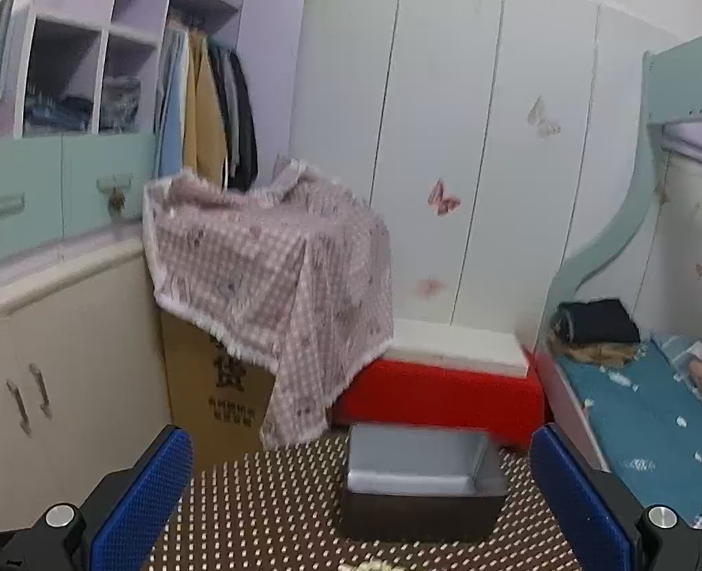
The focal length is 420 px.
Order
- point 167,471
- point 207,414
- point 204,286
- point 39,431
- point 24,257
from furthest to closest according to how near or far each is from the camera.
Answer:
point 207,414
point 204,286
point 24,257
point 39,431
point 167,471

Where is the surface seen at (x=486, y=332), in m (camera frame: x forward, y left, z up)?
(1.657, -0.556, -0.189)

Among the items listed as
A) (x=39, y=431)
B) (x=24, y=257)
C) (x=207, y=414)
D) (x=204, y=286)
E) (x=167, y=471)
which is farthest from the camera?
(x=207, y=414)

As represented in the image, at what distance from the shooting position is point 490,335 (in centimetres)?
164.4

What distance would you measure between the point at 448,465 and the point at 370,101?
1.443 meters

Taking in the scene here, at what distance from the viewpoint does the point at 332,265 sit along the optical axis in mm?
1072

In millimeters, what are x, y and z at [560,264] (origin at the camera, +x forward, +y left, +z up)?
(1563, -847, 95)

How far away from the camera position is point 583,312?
139.7 cm

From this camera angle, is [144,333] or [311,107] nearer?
[144,333]

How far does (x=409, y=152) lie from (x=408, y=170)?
0.230 feet

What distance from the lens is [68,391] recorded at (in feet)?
2.495

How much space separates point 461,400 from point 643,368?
74.9cm

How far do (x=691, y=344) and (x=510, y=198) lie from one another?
3.406 ft

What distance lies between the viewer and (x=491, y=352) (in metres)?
1.481

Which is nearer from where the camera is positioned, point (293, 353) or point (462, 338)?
point (293, 353)

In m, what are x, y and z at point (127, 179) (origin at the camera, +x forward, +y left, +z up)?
(1.019, 0.612, 0.297)

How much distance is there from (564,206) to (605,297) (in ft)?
1.410

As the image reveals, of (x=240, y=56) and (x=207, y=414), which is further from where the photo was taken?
(x=240, y=56)

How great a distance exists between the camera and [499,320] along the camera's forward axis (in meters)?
1.683

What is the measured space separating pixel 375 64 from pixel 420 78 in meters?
0.184

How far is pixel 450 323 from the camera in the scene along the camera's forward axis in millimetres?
1724

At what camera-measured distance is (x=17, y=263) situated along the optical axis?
700 mm

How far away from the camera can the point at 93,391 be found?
2.785 feet
